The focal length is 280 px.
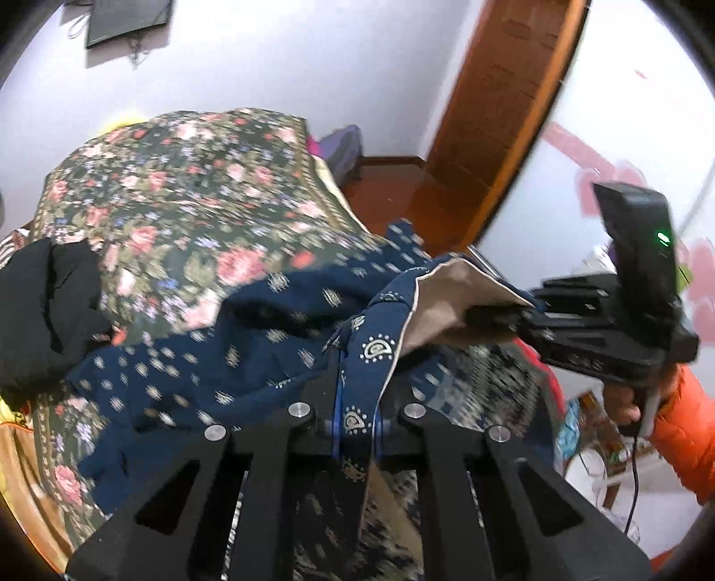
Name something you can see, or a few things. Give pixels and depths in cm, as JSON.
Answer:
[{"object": "floral bedspread", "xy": [179, 188], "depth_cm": 45.1}, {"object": "wooden door", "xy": [505, 98], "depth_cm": 130.5}]

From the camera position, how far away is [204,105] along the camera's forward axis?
0.948 meters

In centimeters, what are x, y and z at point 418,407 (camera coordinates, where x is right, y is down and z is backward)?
(1.9, 3.8, -8.1)

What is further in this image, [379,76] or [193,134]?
[379,76]

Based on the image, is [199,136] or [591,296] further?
[199,136]

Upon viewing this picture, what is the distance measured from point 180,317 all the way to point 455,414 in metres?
0.284

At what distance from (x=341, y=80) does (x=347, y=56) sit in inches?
6.16

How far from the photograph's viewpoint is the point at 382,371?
0.315 feet

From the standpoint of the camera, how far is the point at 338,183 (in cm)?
141.1

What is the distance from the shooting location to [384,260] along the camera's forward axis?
0.965 feet

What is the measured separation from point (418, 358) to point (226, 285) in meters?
0.213

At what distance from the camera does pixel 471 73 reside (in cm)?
140.3

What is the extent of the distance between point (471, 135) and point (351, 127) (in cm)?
96.8

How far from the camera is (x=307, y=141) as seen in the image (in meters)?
0.674

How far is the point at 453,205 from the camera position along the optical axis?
1.840m

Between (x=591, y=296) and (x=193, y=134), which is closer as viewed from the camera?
(x=591, y=296)

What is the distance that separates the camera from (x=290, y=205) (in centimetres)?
54.1

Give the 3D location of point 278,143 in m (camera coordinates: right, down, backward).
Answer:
(-0.200, -0.366, -0.600)
